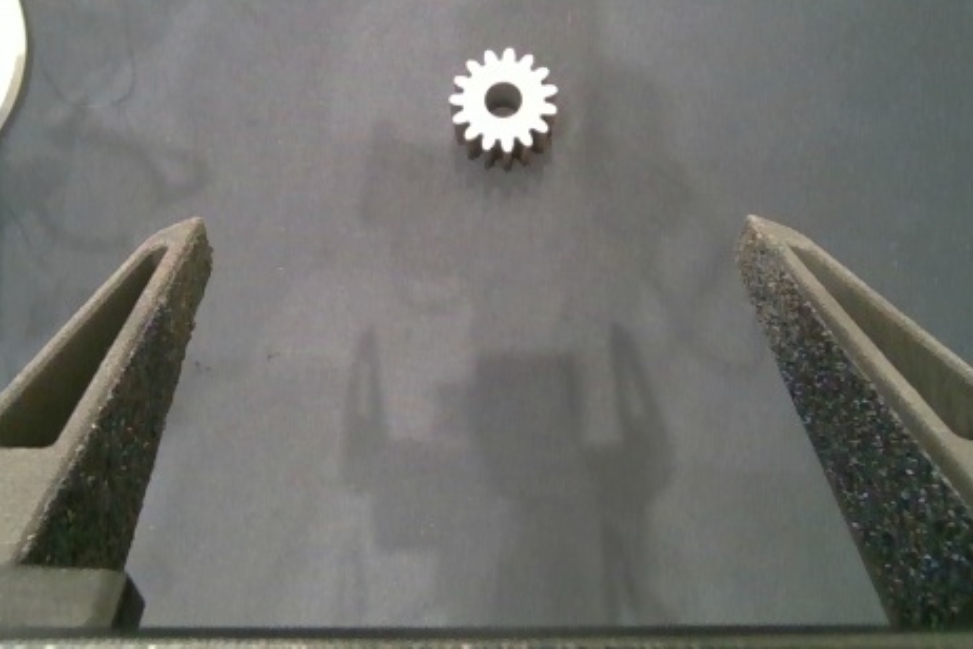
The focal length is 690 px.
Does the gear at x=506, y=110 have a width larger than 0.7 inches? yes
